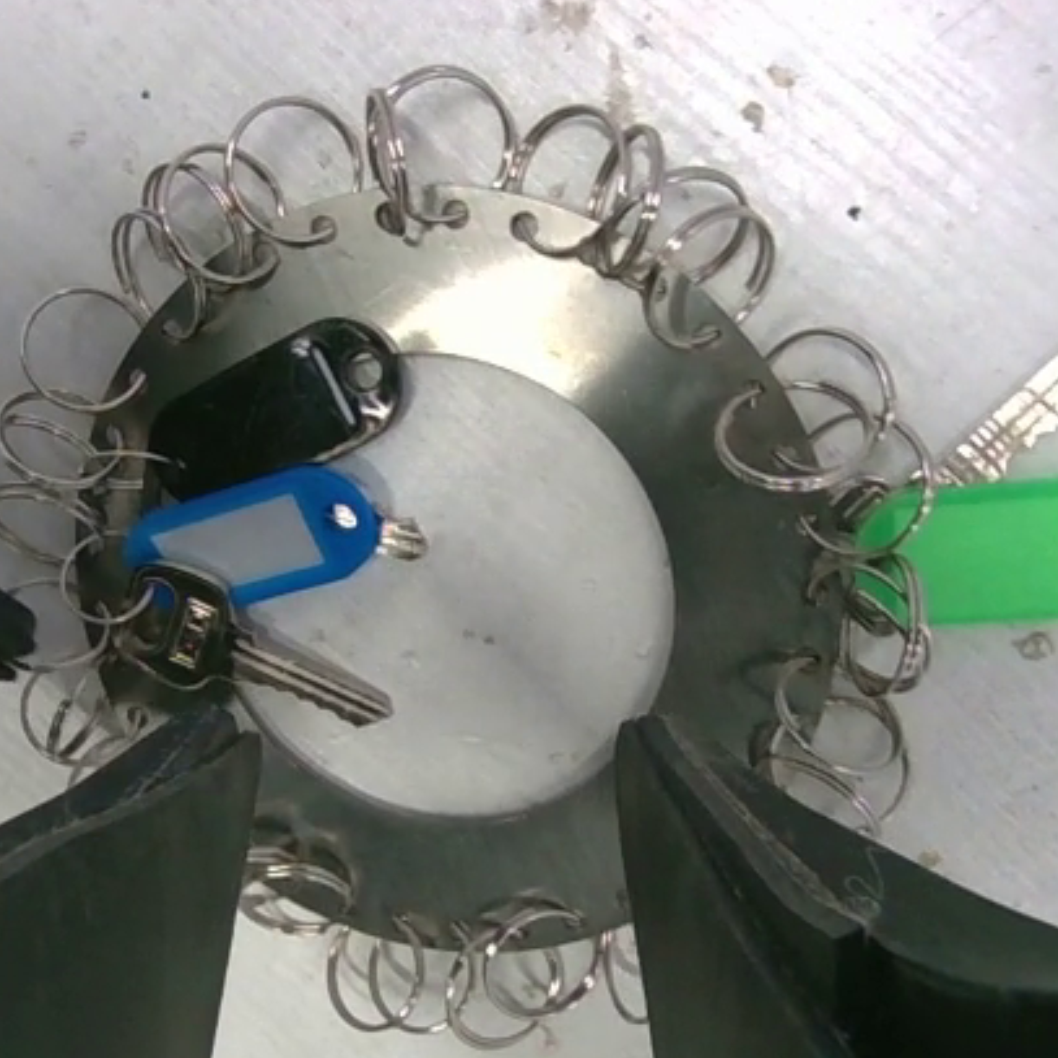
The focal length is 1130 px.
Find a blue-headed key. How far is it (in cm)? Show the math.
Pixel: (279, 534)
Opposite edges: (256, 480), (287, 593)
Apparent span = √((287 - 256)² + (593 - 480)²) = 117 px
Real span ≈ 2.1 cm
Distance = focal length · real span / apparent span = 1130 · 2.1 / 117 = 20.3 cm
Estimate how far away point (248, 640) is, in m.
0.214
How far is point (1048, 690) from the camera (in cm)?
18.2
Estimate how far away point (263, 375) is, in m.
0.195
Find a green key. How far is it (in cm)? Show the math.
Pixel: (1038, 549)
Opposite edges: (1040, 480), (1052, 620)
Apparent span = √((1052 - 1040)² + (620 - 480)²) = 141 px
Real span ≈ 2.2 cm
Distance = focal length · real span / apparent span = 1130 · 2.2 / 141 = 17.6 cm
